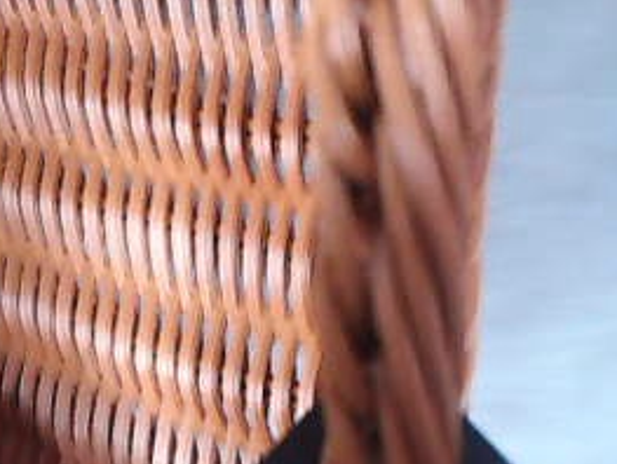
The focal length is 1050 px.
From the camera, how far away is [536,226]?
29.3 centimetres

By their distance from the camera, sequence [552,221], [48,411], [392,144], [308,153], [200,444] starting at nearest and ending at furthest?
[392,144], [308,153], [200,444], [48,411], [552,221]

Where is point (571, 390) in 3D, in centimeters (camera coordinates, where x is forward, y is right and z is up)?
(30.1, 7.6, -4.6)

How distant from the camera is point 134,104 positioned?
18.7 cm

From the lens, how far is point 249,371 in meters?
0.181

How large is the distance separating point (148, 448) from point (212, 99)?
6.6 cm

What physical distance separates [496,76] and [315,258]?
24 mm

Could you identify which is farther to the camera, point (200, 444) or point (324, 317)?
point (200, 444)

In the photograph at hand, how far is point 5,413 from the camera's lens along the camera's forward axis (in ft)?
0.725

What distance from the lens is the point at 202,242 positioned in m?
0.183

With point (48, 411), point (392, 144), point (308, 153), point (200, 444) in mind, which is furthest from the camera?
point (48, 411)

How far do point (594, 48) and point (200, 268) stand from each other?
14.4 centimetres

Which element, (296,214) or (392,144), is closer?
(392,144)

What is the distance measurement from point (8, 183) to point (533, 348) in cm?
15.9

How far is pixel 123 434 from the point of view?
0.201m

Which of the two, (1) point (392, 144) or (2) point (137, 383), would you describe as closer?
(1) point (392, 144)

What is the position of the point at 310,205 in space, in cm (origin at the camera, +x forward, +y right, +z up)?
(16.7, 0.0, 0.4)

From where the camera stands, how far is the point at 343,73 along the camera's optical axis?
0.305 feet

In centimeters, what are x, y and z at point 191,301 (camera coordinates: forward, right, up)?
(18.7, -2.0, -1.2)

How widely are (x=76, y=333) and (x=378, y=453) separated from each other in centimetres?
11.7

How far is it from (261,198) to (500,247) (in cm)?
13.8

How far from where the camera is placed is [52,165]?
0.661ft

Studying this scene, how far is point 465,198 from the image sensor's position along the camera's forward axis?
9.4 centimetres
